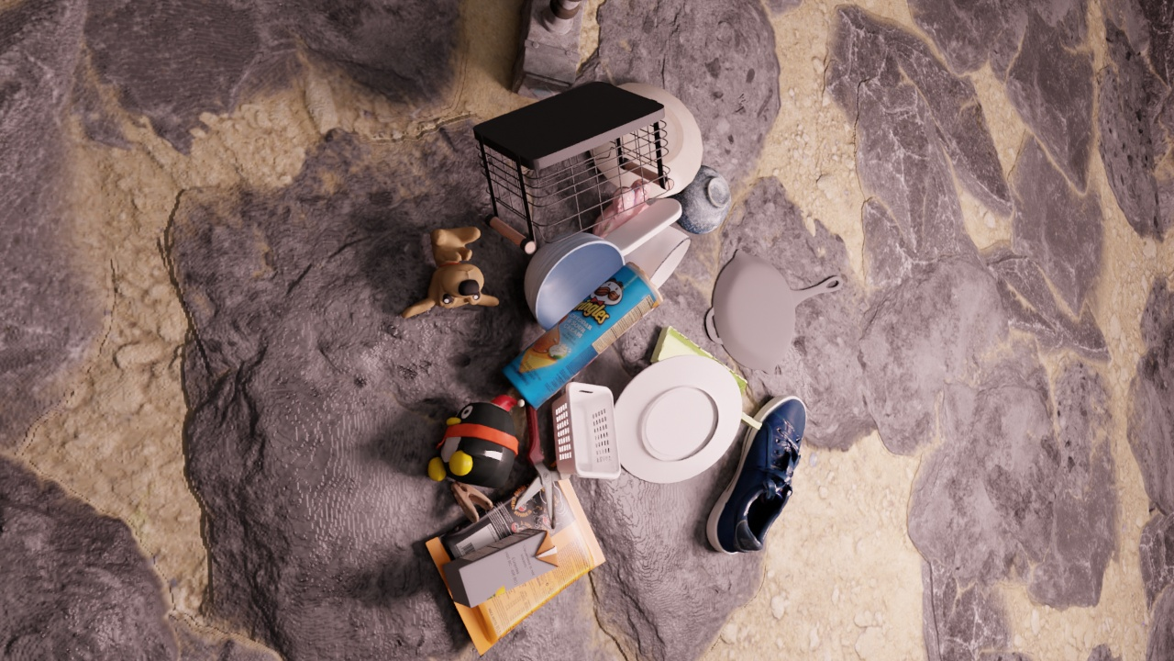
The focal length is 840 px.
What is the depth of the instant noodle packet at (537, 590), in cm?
111.1
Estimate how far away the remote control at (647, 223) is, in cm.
119.8
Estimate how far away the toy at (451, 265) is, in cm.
106.4
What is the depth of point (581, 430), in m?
1.122
